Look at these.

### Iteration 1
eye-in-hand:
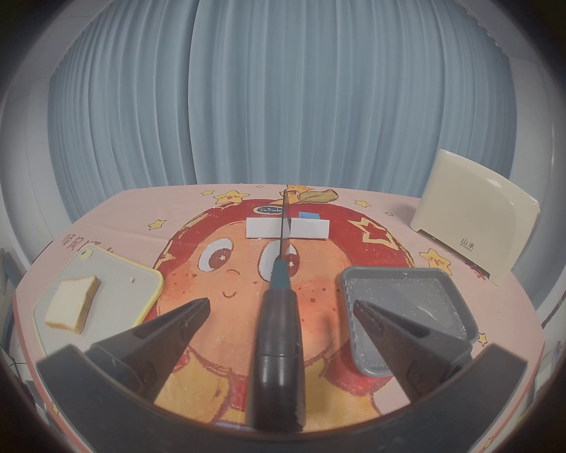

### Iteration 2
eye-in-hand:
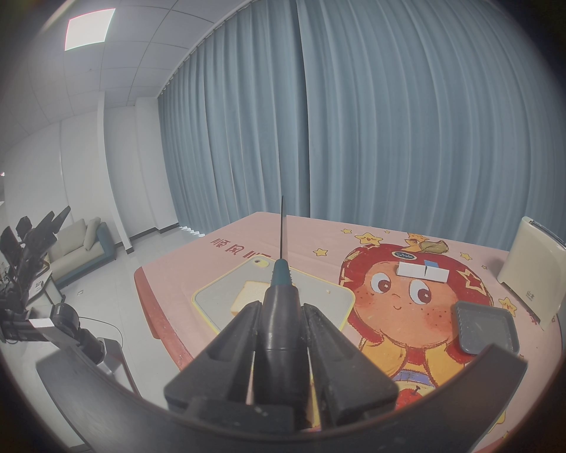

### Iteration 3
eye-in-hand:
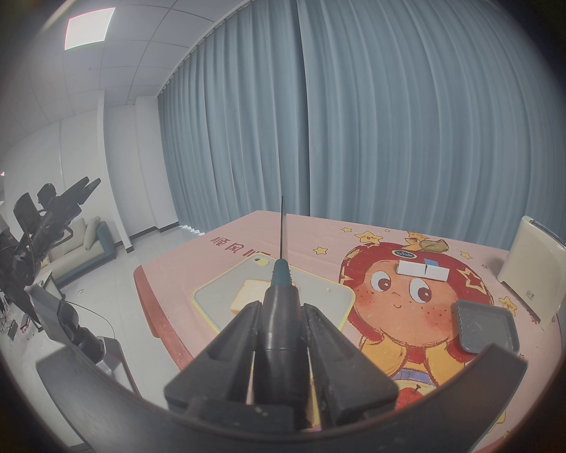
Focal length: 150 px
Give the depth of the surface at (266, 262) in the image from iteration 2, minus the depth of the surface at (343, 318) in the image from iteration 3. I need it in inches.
6.2 in
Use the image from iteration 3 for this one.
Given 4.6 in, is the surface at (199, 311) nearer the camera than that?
no
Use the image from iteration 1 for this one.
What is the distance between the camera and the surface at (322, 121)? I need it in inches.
~28.1 in
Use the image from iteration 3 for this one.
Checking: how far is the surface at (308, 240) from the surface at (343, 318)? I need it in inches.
~10.2 in
